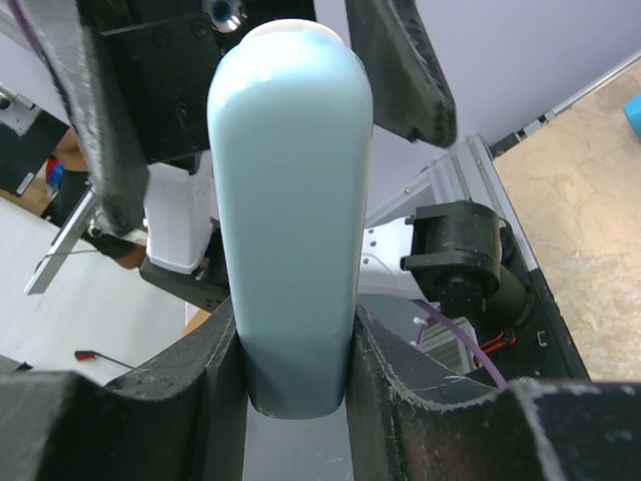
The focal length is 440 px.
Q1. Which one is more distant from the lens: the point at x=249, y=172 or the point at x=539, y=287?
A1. point at x=539, y=287

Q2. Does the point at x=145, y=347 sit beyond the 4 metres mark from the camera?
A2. No.

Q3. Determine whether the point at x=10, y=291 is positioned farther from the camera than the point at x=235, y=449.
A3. Yes.

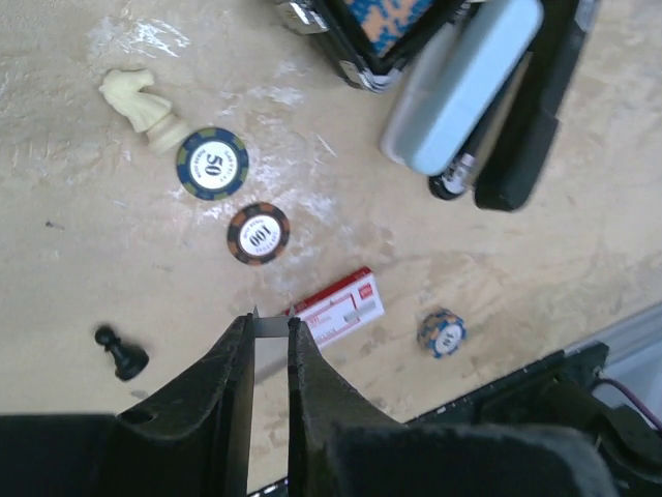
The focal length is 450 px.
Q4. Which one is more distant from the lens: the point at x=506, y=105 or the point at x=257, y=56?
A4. point at x=506, y=105

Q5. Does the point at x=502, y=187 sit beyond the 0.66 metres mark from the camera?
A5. No.

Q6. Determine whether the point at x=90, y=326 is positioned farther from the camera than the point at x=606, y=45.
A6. No.

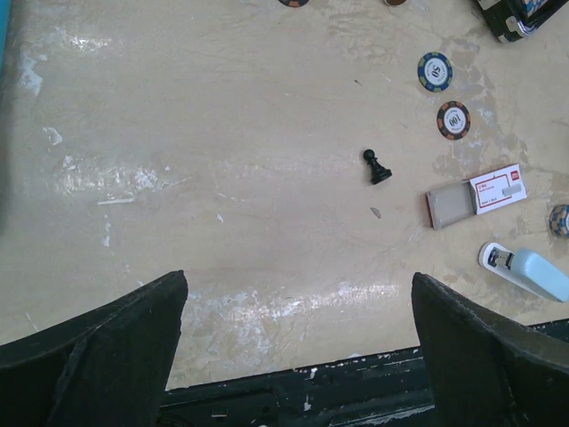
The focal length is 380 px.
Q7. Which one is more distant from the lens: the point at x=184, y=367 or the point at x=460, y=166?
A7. point at x=460, y=166

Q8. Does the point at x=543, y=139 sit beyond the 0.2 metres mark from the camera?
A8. Yes.

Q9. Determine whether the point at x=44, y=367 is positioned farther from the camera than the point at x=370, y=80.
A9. No.

